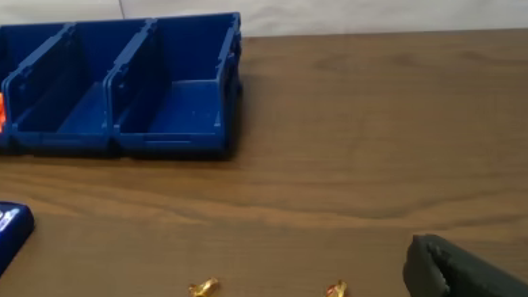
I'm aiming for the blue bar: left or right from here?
left
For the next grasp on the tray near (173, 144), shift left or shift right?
left
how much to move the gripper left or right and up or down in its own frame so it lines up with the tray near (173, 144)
3.1 cm left, 13.9 cm down
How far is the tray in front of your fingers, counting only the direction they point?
about 24.0 cm
